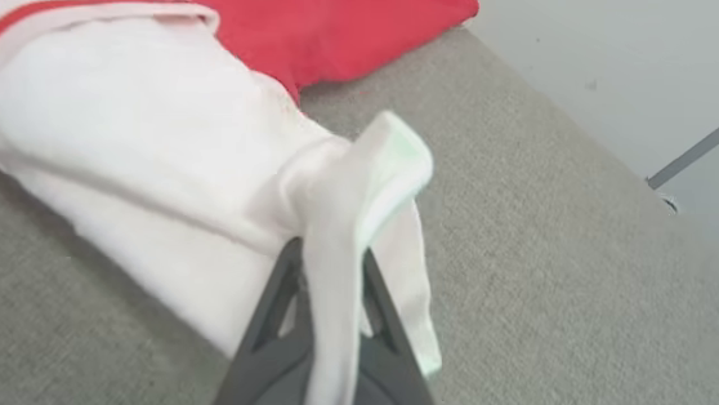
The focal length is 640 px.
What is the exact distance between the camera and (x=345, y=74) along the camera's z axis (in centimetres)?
27.1

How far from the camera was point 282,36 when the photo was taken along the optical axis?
242mm

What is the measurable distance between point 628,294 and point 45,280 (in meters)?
0.262

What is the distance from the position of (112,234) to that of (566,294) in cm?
22.0

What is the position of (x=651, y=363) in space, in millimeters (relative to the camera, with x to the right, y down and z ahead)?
(129, 71, 301)

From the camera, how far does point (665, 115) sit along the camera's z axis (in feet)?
1.877

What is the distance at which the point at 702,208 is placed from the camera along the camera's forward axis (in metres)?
0.663

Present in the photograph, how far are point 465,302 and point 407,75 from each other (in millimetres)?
119

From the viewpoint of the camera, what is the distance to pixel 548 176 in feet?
1.128

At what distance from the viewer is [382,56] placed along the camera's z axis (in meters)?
0.301

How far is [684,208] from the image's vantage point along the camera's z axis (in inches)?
26.41

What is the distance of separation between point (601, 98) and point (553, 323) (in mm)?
370

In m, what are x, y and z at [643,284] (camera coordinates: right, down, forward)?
(0.142, 0.040, 0.337)

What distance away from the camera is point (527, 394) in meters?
0.245

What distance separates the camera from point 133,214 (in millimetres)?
123

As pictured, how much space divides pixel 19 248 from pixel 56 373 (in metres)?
0.036

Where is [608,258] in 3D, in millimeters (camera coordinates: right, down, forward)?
(123, 27, 331)

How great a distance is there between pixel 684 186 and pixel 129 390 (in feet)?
2.048
